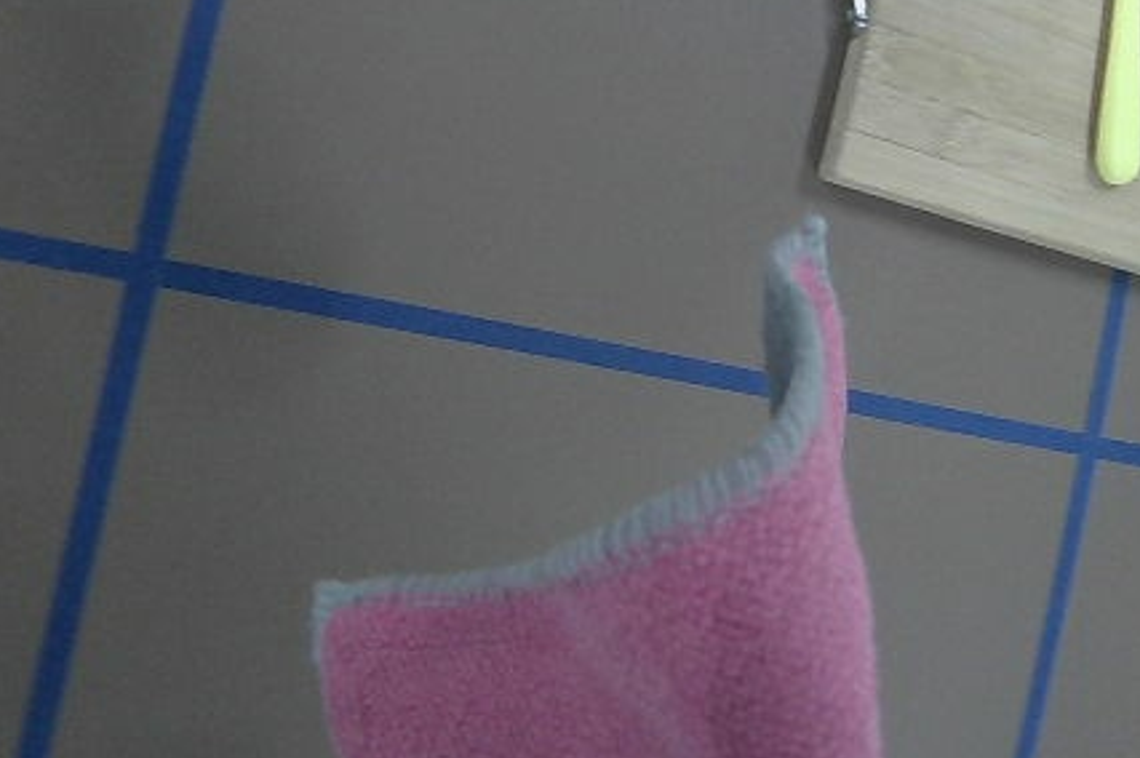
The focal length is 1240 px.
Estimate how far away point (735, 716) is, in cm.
15.3
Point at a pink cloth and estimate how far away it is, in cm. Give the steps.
Location: (607, 743)
Edge pixels: (319, 633), (863, 578)
Size in the image = √((863 − 319)² + (633 − 578)²) = 547 px
Actual size ≈ 7.6 cm
Distance = focal length × actual size ÷ size in the image = 1240 × 7.6 ÷ 547 = 17.2 cm
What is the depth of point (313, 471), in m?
0.448
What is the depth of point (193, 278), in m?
0.431
